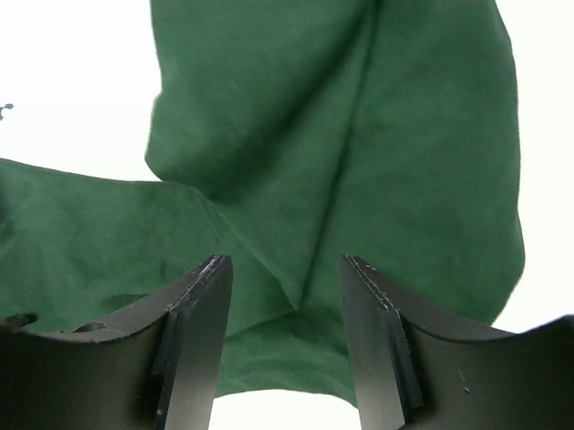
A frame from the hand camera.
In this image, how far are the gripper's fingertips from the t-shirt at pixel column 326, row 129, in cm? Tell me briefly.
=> About 6 centimetres from the t-shirt at pixel column 326, row 129.
